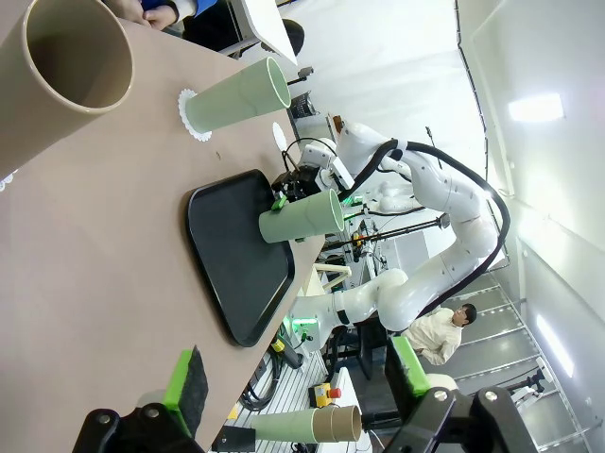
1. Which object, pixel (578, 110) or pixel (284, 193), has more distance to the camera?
pixel (578, 110)
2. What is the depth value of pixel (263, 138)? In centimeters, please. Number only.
82.8
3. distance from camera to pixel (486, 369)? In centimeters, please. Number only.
307.7
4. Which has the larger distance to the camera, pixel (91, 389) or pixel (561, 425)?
pixel (561, 425)
